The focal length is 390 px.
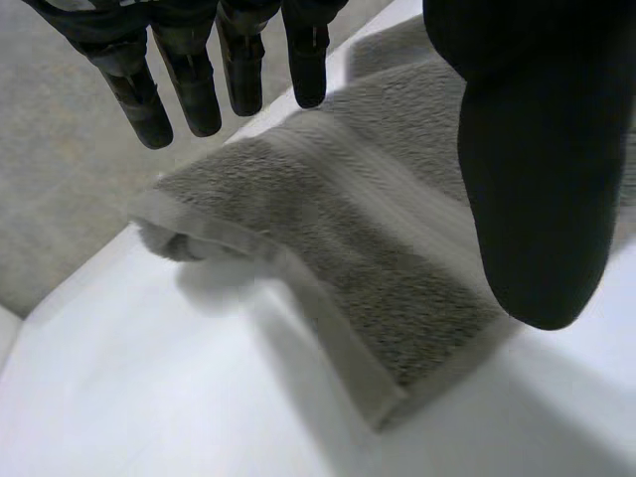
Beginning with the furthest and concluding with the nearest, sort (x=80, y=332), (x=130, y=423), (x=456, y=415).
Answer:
(x=80, y=332), (x=130, y=423), (x=456, y=415)

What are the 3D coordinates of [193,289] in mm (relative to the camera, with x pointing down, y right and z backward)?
(42, -111, -346)

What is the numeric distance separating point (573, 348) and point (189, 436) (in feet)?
0.649

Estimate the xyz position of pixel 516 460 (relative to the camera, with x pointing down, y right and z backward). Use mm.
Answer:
(74, 67, -131)

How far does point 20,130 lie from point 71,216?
146mm

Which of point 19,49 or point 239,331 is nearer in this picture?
point 239,331

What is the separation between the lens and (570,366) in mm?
143

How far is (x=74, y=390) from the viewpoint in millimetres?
344

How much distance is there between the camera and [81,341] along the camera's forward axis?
1.365 ft

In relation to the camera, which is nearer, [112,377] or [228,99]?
[112,377]

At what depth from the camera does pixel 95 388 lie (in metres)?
0.323

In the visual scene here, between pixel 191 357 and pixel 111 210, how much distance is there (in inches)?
19.88

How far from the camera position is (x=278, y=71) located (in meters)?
0.734

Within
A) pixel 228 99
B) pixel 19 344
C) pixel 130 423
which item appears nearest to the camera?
pixel 130 423

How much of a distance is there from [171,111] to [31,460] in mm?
541

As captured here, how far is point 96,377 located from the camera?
1.098 feet

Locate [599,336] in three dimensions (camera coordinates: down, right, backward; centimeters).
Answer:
(3.6, 10.5, -14.5)

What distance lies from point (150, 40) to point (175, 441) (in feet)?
2.066

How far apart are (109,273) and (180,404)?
359 mm

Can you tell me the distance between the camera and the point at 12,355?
1.771 ft

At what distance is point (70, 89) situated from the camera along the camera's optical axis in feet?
1.970

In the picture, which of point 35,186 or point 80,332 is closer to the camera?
point 80,332

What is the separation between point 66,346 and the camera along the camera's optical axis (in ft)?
1.429
